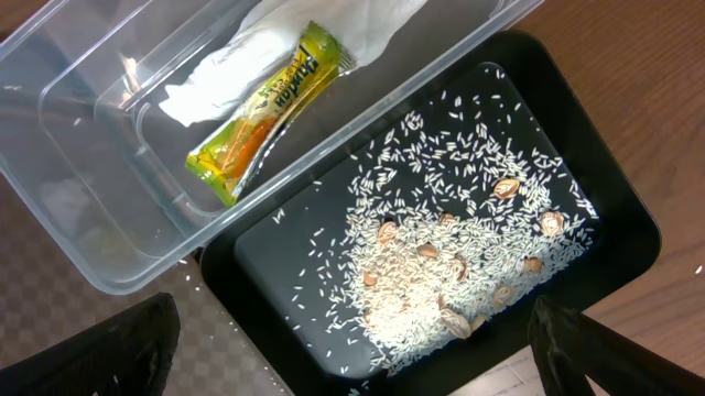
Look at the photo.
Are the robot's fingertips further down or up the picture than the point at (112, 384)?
up
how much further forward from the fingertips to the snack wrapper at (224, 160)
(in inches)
about 6.6 inches
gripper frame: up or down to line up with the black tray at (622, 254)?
down
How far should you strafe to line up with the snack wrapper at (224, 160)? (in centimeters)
left 8.9 centimeters
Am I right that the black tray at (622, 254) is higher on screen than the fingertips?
yes
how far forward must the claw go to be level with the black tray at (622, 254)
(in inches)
about 5.8 inches
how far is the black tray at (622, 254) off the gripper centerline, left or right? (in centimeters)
right 20.0 centimeters
